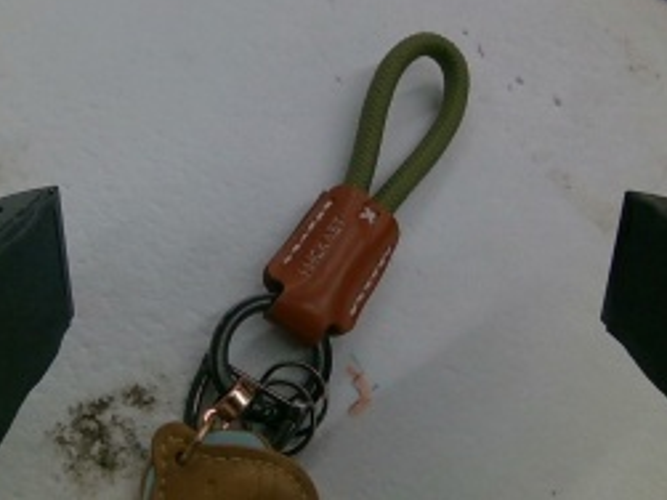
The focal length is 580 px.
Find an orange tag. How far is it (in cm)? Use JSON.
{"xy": [322, 272], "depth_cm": 13.3}
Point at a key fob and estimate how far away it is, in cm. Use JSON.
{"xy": [227, 466], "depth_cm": 10.8}
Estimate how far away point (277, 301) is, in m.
0.129
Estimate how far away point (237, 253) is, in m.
0.147
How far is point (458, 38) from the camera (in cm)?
20.1
